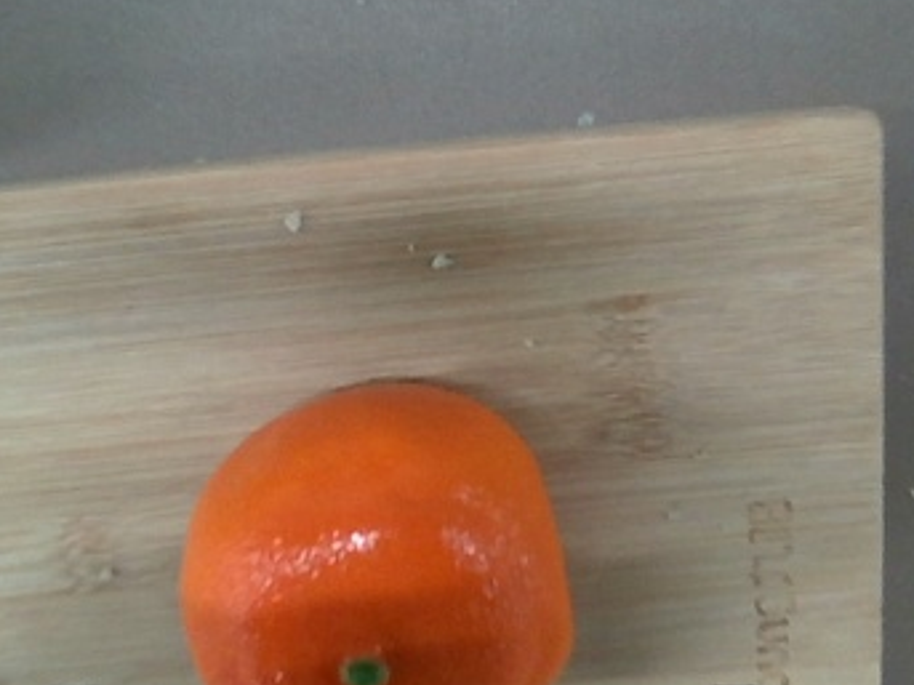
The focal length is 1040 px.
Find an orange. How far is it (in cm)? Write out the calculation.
Position in the image: (371, 577)
Edge pixels: (187, 635), (557, 542)
Apparent size = sqrt((557 - 187)^2 + (635 - 542)^2) = 382 px
Physical size: about 6.7 cm
Distance = focal length * physical size / apparent size = 1040 * 6.7 / 382 = 18.2 cm
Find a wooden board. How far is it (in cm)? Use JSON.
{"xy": [33, 363], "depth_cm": 21.7}
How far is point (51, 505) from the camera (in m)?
0.22
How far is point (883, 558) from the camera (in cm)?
25.0
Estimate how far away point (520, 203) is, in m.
0.21
